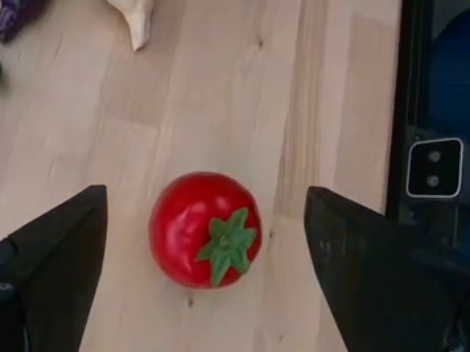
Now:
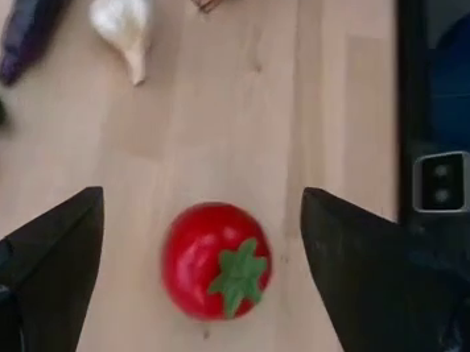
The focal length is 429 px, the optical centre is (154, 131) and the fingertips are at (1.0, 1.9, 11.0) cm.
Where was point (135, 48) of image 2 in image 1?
[137, 11]
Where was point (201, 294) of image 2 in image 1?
[189, 262]
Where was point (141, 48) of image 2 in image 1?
[144, 12]
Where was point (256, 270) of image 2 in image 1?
[245, 241]
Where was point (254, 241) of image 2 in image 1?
[244, 212]
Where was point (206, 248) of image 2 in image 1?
[197, 216]
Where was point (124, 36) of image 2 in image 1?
out of view
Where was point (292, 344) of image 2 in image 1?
[276, 316]
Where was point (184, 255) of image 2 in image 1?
[174, 222]
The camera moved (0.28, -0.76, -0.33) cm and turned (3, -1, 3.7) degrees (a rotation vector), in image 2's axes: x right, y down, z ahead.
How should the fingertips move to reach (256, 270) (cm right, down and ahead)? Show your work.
Same point in image 1: (245, 241)
Lens distortion: small, but the parallax is too slight for a reliable depth
Estimated depth ~ 23.7 cm
Right of the camera = (x - centre x) * depth / focal length = (256 - 154) * 23.7 / 429 = 5.6 cm
Down from the camera = (y - centre y) * depth / focal length = (270 - 131) * 23.7 / 429 = 7.7 cm
Offset = (right, down, depth) - fingertips = (5.6, 7.7, 23.7) - (1.0, 1.9, 11.0) = (4.6, 5.8, 12.7) cm
Would the fingertips close on that exact spot? no
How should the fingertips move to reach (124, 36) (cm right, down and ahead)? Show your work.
Same point in image 1: out of view, so can't triangulate
Estimated depth ~ 30.4 cm
Right of the camera = (x - centre x) * depth / focal length = (124 - 154) * 30.4 / 429 = -2.1 cm
Down from the camera = (y - centre y) * depth / focal length = (36 - 131) * 30.4 / 429 = -6.7 cm
Offset = (right, down, depth) - fingertips = (-2.1, -6.7, 30.4) - (1.0, 1.9, 11.0) = (-3.1, -8.6, 19.4) cm
Would the fingertips close on that exact spot? no
